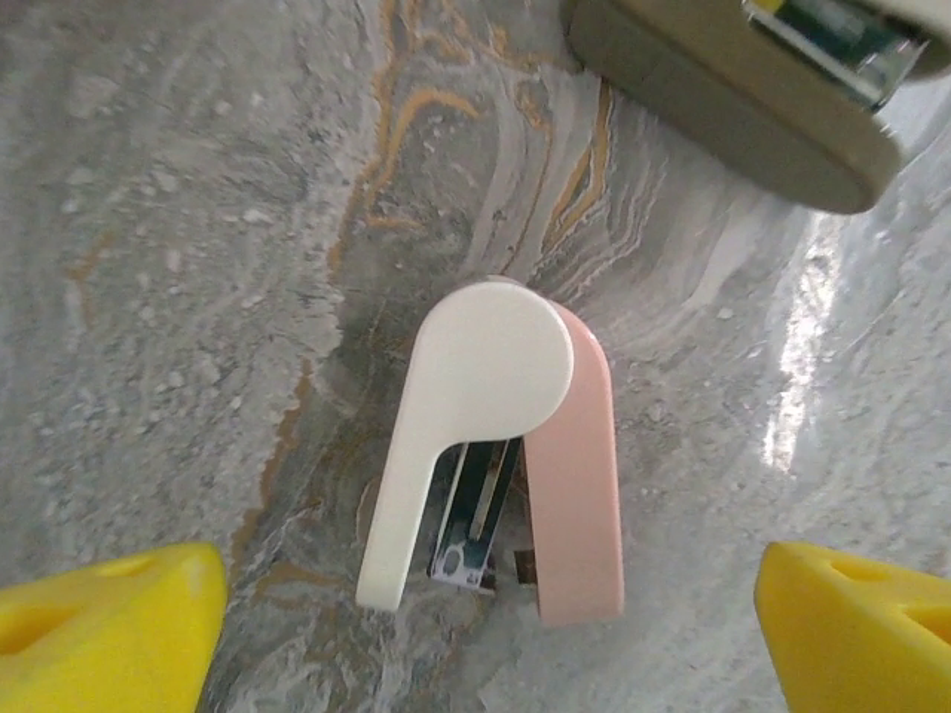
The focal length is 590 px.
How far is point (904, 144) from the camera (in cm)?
11.3
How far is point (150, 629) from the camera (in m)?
0.075
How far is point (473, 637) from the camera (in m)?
0.131
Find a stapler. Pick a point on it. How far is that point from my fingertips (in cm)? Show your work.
Where the fingertips would meet: at (491, 576), depth ≈ 9.3 cm
Stapler: at (507, 389), depth ≈ 9.3 cm
Forward = object depth - fingertip depth = 9.3 - 9.3 = 0.0 cm
Right of the fingertips ≈ 0.3 cm
Down from the fingertips ≈ -3.0 cm
Total distance = sqrt(forward^2 + right^2 + down^2) = sqrt(0.0^2 + 0.3^2 + (-3.0)^2) = 3.0 cm
